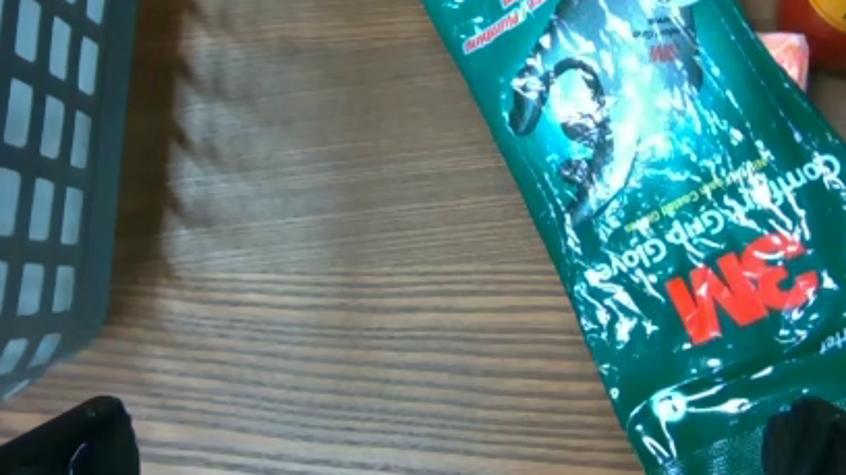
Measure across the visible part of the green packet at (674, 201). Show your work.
True span: about 12.7 cm
Edge pixels: (560, 276), (816, 109)
Apparent span = sqrt((816 - 560)^2 + (276 - 109)^2) = 306 px
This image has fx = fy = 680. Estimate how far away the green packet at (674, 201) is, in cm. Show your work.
Depth = focal length * true span / apparent span = 680 * 12.7 / 306 = 28.2 cm
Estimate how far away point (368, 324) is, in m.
0.335
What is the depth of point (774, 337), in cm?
26.9
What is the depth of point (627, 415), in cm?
29.4
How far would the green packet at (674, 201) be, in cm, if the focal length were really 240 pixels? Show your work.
Depth = focal length * true span / apparent span = 240 * 12.7 / 306 = 10.0 cm
